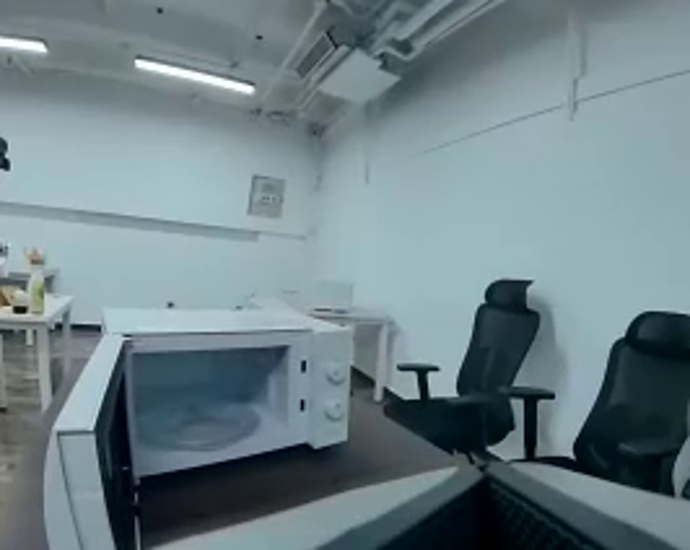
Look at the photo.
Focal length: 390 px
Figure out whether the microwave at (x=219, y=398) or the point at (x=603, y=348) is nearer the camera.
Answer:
the microwave at (x=219, y=398)
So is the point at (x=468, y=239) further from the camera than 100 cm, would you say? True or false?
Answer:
true
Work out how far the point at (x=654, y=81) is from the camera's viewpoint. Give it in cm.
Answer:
approximately 131.2 cm
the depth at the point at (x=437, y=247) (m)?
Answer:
approximately 2.771 m
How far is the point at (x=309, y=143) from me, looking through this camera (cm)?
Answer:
approximately 535.6 cm
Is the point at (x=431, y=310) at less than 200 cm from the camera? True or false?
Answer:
false
